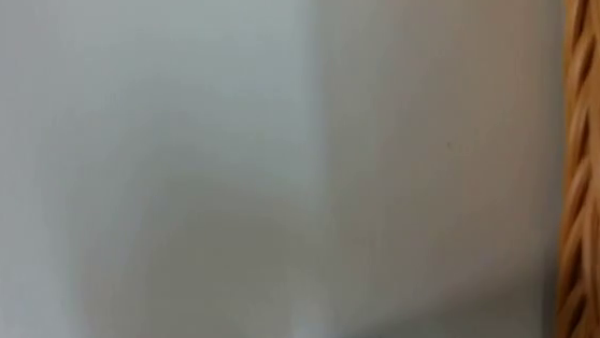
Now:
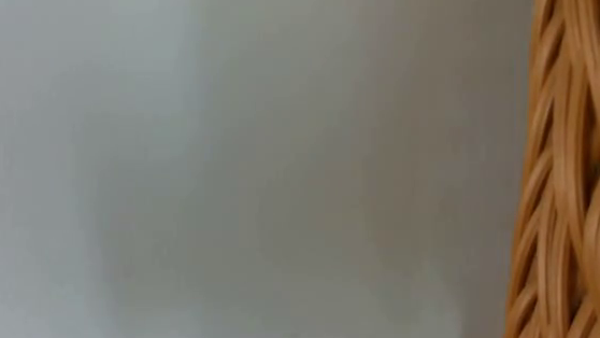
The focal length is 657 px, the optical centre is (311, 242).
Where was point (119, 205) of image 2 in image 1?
[190, 194]
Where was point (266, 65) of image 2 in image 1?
[353, 16]
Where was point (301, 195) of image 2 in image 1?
[397, 171]
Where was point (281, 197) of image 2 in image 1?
[374, 175]
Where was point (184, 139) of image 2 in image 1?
[261, 112]
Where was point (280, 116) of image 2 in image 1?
[371, 78]
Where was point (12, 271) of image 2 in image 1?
[73, 277]
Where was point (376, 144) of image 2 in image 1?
[484, 106]
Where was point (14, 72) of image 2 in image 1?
[62, 42]
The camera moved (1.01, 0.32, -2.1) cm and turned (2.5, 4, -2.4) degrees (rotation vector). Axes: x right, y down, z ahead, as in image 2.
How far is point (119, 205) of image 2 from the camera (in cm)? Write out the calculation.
In image 1: (190, 194)
Lens distortion: small
Corrected for the turn = (190, 194) rotated by (-2.5, -4, 2.4) degrees = (144, 216)
Disparity in x = 144 - 119 = 25 px
Pixels from centre = 144 - 311 = -167 px
Depth = (focal length × move right - pixels from centre × move ahead) / disparity = (657 × 1.01 - (-167) × (-2.1)) / 25 = (663.57 - 350.7) / 25 = 312.87 / 25 = 12.5 cm
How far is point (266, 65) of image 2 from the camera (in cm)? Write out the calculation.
In image 1: (353, 16)
Lens distortion: small
Corrected for the turn = (353, 16) rotated by (-2.5, -4, 2.4) degrees = (315, 49)
Disparity in x = 315 - 266 = 49 px
Pixels from centre = 315 - 311 = 4 px
Depth = (focal length × move right - pixels from centre × move ahead) / disparity = (657 × 1.01 - 4 × (-2.1)) / 49 = (663.57 - (-8.4)) / 49 = 671.97 / 49 = 13.7 cm
